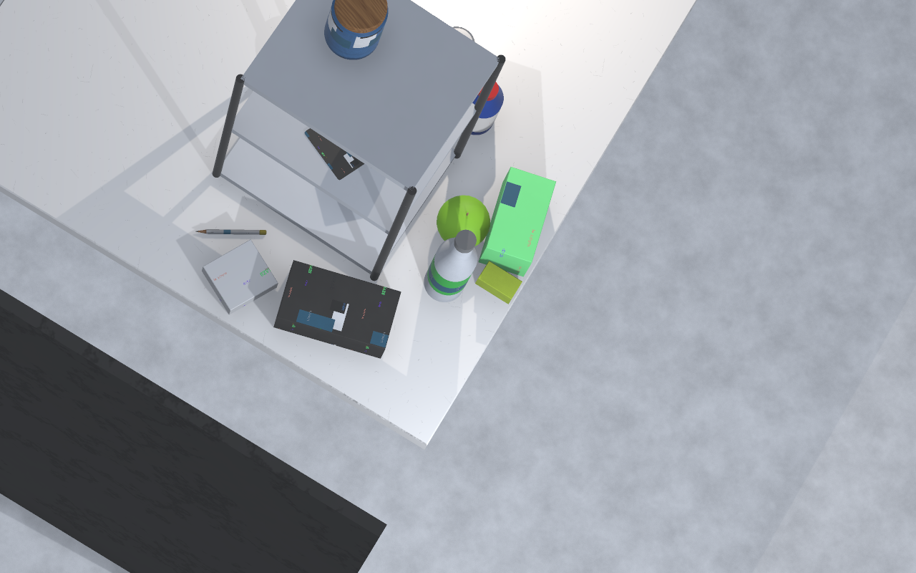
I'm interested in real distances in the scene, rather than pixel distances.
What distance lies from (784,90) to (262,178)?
1321mm

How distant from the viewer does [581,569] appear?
19.472ft

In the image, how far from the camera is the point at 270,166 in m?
5.230

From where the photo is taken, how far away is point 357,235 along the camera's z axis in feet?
17.129

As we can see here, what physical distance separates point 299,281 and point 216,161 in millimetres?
213

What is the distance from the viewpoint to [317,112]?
4811 millimetres

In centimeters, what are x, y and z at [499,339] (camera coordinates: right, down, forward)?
(7.0, 8.9, 602.0)

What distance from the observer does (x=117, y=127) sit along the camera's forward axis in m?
5.229

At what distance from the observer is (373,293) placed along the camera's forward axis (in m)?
5.156

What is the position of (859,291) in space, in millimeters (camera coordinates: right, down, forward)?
(692, 8, 6132)

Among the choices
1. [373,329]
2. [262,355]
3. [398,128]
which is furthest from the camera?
[262,355]

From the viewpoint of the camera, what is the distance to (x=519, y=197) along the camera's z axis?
5.202 m

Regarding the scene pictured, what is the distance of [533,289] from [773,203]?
455mm

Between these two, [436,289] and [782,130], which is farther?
[782,130]

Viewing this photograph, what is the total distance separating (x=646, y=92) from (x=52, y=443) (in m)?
1.408

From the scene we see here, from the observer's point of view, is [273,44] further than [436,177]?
No

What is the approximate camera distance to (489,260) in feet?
17.146
